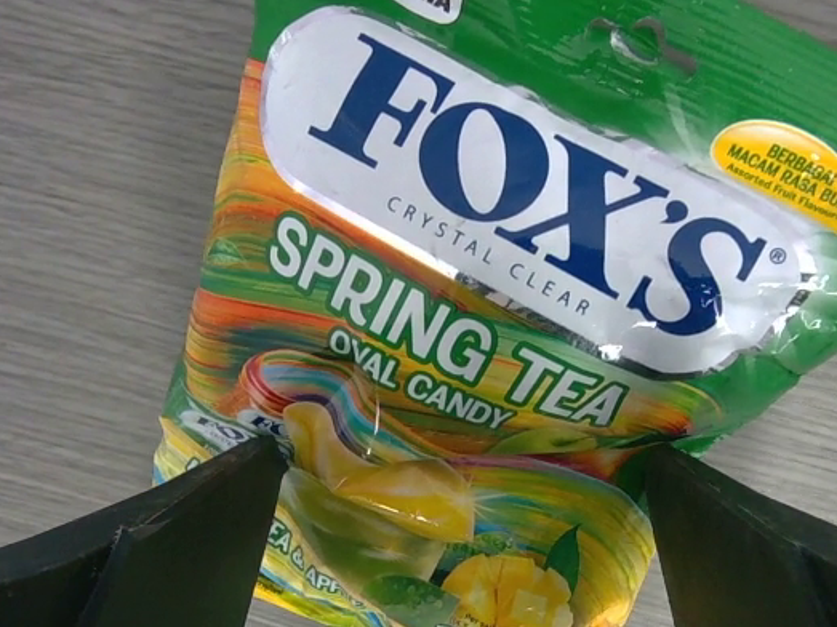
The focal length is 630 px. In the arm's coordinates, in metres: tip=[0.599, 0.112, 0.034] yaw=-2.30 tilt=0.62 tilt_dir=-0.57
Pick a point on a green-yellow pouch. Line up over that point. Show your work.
Green-yellow pouch: pixel (484, 312)
Where the gripper would land: (460, 451)
Error right in the picture ≈ 0.007 m
Error up in the picture ≈ 0.039 m
Picture right, in the arm's axes = (cos(yaw), sin(yaw)) = (cos(-2.30), sin(-2.30)) = (-0.666, -0.746)
Picture up, in the arm's axes = (-sin(yaw), cos(yaw)) = (0.746, -0.666)
Move = error right × picture right + error up × picture up = 0.007 × (-0.666, -0.746) + 0.039 × (0.746, -0.666) = (0.024, -0.031) m
New position = tip + move = (0.599, 0.112) + (0.024, -0.031) = (0.623, 0.081) m
Length of the move = √(0.024² + (-0.031)²) = 0.039 m
Lined up before moving (within 0.02 m)? 0.039 ≥ 0.02, so no
